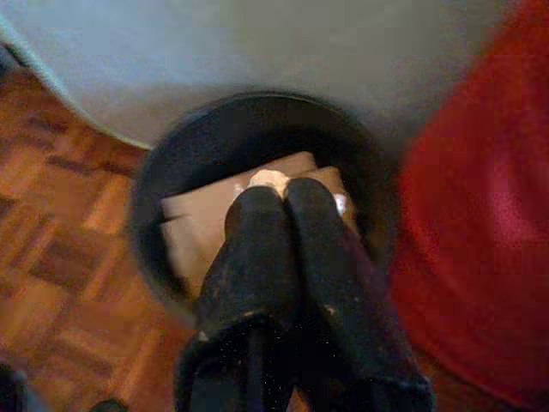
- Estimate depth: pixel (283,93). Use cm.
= 38.4
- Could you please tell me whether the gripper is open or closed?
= The gripper looks closed or nearly closed, with its two fingers side by side.
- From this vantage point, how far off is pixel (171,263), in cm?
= 38.8
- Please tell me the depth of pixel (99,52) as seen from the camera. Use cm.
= 44.0
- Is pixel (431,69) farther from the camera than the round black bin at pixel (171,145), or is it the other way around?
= round black bin at pixel (171,145)
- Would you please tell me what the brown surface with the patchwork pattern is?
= It is a wooden parquet floor.
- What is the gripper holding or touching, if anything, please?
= A small, pale, cream-coloured object at its fingertips
